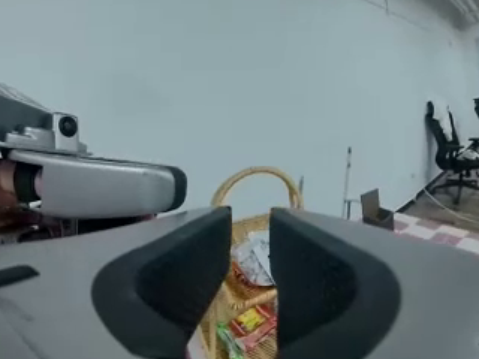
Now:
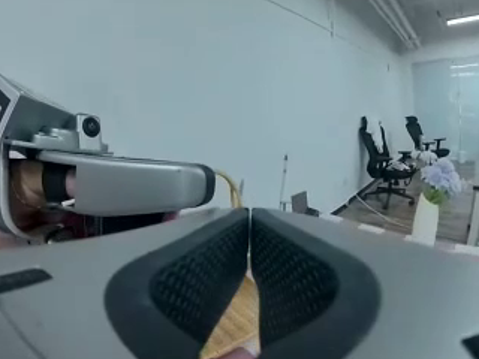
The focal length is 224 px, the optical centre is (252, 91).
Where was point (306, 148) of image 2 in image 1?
[368, 139]
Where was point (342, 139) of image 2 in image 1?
[406, 128]
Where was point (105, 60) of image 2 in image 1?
[149, 57]
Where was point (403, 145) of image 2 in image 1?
[473, 131]
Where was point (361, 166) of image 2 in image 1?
[429, 157]
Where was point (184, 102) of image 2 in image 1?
[235, 95]
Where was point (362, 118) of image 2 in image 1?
[428, 104]
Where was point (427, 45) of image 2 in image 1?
out of view
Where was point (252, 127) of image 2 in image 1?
[309, 118]
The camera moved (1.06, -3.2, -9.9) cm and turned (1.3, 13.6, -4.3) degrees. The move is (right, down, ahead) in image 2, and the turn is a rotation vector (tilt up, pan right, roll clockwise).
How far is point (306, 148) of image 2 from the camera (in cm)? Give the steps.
Match in image 1: (368, 139)
Lens distortion: too large to triangulate
Depth by eye ~ 190.7 cm
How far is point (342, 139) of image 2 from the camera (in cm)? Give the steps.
Match in image 1: (406, 128)
Lens distortion: too large to triangulate
Depth by eye ~ 237.2 cm
